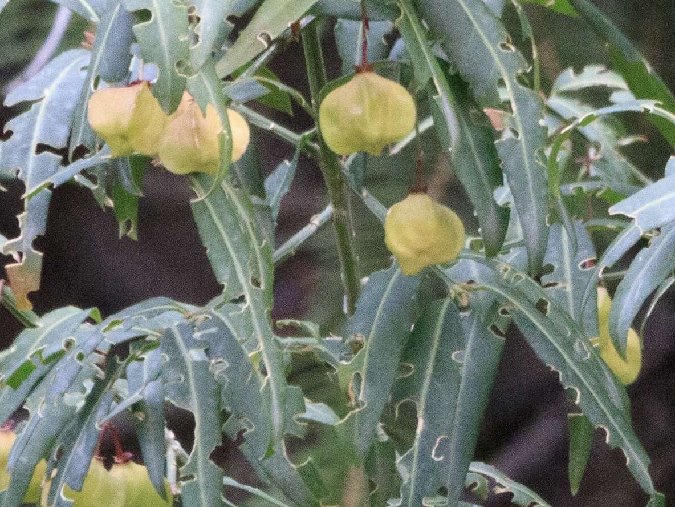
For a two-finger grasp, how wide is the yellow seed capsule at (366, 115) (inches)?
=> 0.6 inches
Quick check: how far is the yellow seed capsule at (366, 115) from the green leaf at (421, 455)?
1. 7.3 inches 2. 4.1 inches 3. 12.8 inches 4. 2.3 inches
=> 4
